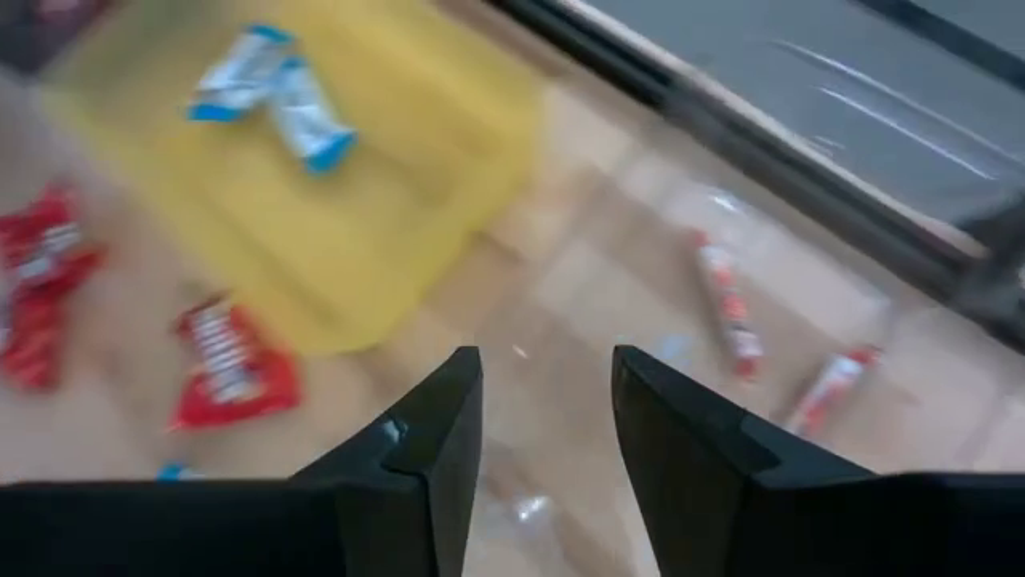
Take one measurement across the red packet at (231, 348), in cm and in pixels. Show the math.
Actual span ≈ 6.9 cm
Edges: (229, 303), (236, 419)
Apparent span = √((236 - 229)² + (419 - 303)²) = 116 px
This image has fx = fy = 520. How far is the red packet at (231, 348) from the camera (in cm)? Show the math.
Depth = focal length × actual span / apparent span = 520 × 6.9 / 116 = 30.9 cm
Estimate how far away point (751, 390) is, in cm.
27.4
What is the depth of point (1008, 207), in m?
0.272
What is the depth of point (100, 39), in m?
0.314
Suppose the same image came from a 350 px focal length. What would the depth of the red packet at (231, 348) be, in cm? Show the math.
Depth = focal length × actual span / apparent span = 350 × 6.9 / 116 = 20.8 cm
